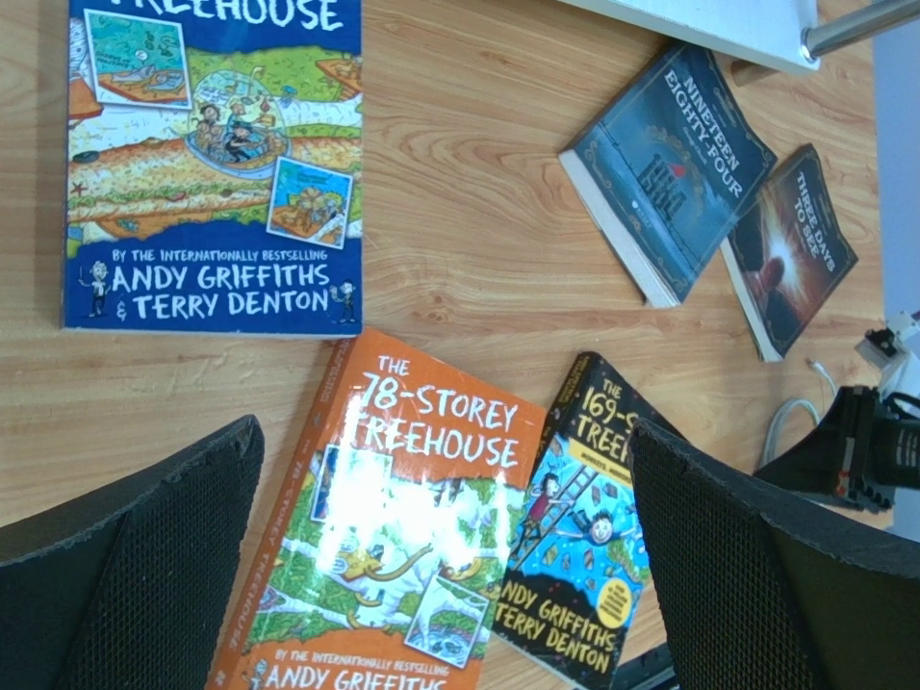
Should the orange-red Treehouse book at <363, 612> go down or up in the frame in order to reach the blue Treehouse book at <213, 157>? up
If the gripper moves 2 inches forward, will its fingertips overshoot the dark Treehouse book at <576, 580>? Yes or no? no
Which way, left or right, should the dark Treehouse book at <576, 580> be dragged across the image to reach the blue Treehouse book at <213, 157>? left
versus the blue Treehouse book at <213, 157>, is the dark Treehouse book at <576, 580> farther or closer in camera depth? farther
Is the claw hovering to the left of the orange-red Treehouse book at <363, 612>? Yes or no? no
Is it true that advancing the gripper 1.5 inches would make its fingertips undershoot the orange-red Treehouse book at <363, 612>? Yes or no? no
